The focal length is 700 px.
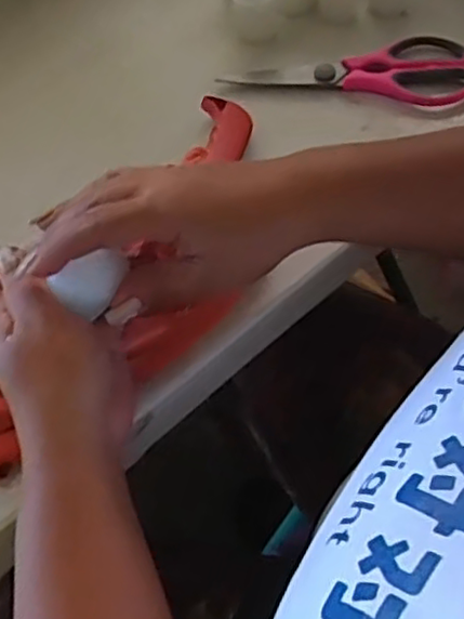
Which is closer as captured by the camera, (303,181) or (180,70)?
(303,181)

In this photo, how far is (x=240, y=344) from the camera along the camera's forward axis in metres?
0.445

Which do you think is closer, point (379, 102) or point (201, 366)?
point (201, 366)

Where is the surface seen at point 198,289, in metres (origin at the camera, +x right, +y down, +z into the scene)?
(-0.017, -0.011, 0.362)

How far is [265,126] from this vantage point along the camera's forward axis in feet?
1.713

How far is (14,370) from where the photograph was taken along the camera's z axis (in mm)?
335

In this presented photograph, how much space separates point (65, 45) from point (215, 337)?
303mm

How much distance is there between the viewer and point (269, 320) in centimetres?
45.0

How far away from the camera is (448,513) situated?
0.258m

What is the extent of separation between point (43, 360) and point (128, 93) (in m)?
0.289

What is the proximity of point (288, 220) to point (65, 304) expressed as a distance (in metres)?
0.120

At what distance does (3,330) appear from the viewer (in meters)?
0.350

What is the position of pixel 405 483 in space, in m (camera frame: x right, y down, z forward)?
(0.069, 0.069, 0.281)

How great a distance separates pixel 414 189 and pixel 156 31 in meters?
0.304

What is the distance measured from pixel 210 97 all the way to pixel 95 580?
0.350 metres

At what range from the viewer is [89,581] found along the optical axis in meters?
0.315

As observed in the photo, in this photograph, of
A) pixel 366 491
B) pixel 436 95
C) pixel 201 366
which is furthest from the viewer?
pixel 436 95

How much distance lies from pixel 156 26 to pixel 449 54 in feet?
0.799

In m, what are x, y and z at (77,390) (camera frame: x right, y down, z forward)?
(-0.071, 0.037, 0.337)

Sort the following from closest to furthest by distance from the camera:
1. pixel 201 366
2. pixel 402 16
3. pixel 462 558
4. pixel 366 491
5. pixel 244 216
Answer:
pixel 462 558
pixel 366 491
pixel 244 216
pixel 201 366
pixel 402 16

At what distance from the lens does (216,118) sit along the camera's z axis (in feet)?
1.723

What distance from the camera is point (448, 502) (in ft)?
0.858
